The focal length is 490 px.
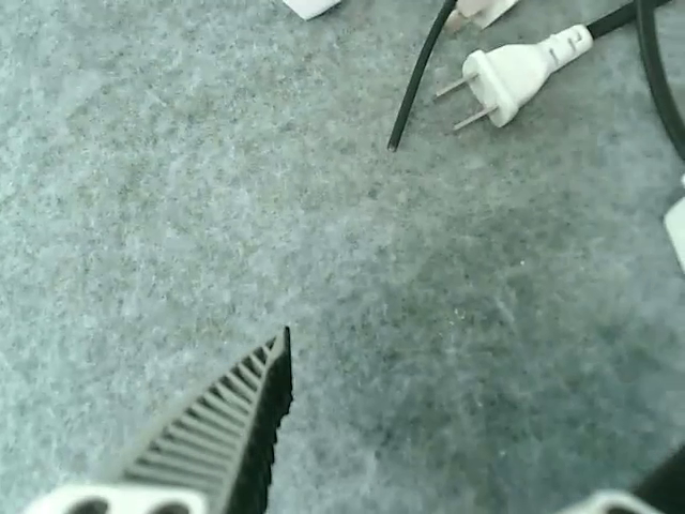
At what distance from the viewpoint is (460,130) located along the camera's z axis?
14.7cm

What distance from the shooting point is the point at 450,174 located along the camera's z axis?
0.478ft

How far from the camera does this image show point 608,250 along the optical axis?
13.7cm

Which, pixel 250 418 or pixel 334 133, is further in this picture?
pixel 334 133

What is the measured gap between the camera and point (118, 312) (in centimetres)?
15.7

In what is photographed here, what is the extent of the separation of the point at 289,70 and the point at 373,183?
0.153ft

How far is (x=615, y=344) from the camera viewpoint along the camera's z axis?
0.134 metres

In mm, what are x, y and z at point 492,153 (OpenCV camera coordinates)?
(48, -29, 144)

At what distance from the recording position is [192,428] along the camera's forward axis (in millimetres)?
87

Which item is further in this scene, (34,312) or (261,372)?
(34,312)

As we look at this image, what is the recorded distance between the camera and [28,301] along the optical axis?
0.529ft

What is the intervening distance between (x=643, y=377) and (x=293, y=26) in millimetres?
147

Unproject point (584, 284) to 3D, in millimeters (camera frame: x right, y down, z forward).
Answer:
(71, 9, 137)

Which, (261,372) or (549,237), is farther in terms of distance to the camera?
(549,237)

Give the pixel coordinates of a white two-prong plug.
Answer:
(513, 75)

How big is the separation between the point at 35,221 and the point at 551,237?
0.538 ft

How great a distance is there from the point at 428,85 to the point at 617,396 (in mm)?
104

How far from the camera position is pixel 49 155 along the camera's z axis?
167 mm
